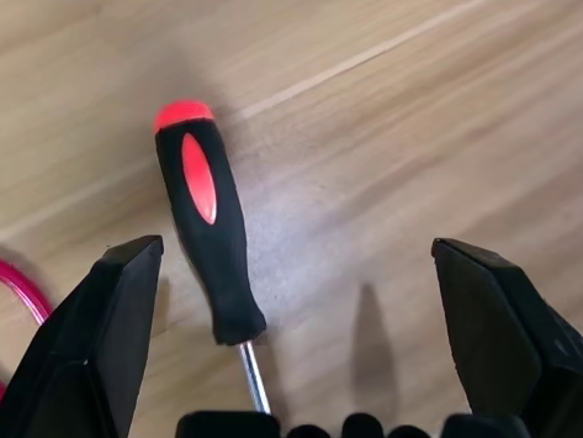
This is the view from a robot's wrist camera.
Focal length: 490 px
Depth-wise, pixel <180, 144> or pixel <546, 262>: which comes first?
Pixel <180, 144> is the nearer one.

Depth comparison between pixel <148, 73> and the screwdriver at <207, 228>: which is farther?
pixel <148, 73>

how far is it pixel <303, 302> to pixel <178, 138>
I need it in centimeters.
About 7.3 centimetres apart.

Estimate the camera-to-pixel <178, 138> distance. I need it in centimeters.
Roughly 16.1 centimetres.

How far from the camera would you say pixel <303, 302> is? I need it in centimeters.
Around 17.7 centimetres.

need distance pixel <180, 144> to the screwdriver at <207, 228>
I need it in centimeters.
Somewhere around 2.9 centimetres.

